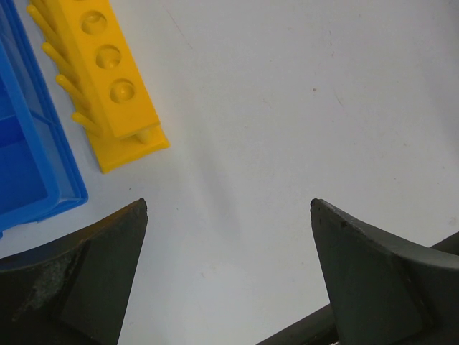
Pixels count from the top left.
- How far left or right should I steer the arm to line up with the yellow holed plastic tube rack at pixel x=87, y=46?
- Left by 0.118 meters.
- How far forward is the blue tray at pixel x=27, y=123, measured from the fingertips along where the gripper points?
- Around 0.088 meters.
- Is the blue tray right of the gripper or left of it?
- Left.
- how far do I still have to push forward to be even with the yellow holed plastic tube rack
- Around 0.148 meters.
